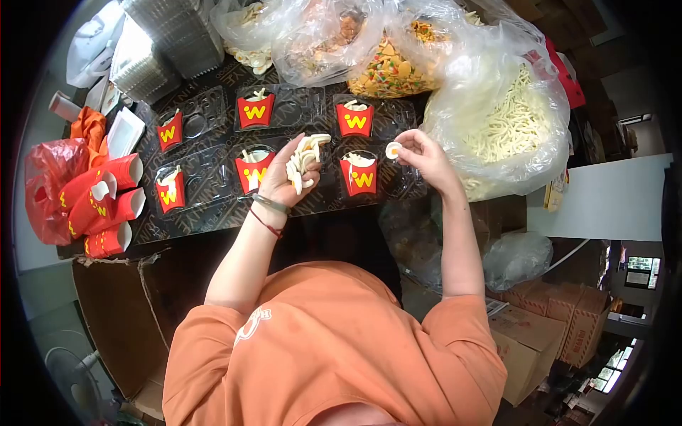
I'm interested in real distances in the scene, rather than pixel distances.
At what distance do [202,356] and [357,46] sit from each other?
0.534 meters

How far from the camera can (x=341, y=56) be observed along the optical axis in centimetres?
33.8

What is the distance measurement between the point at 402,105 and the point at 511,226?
3.792 ft

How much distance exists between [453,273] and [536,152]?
0.355 m

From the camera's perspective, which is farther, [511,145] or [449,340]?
[511,145]

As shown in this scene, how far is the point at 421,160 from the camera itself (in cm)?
33.8

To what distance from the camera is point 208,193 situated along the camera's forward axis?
1.250 ft

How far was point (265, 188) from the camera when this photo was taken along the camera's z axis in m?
0.315

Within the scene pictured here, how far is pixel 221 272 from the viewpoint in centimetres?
30.1

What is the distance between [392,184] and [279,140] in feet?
0.852

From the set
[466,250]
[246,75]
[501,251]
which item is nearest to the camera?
[466,250]

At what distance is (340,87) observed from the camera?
17.63 inches

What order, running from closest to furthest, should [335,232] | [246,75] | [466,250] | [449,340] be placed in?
[449,340] < [466,250] < [246,75] < [335,232]

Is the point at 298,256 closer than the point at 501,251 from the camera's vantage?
Yes

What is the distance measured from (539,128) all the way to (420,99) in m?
0.351

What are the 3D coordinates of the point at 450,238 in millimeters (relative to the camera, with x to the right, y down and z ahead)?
(178, 35, 342)

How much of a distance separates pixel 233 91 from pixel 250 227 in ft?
1.126

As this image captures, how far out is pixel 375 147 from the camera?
45.8 cm

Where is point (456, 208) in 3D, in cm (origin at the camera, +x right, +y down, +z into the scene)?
(17.6, -1.4, 31.7)

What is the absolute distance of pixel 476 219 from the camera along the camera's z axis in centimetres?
78.1

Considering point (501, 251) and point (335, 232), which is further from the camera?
point (501, 251)

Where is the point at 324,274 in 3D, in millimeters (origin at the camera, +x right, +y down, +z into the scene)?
(-38, 99, 369)

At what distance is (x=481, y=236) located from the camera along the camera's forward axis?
31.26 inches
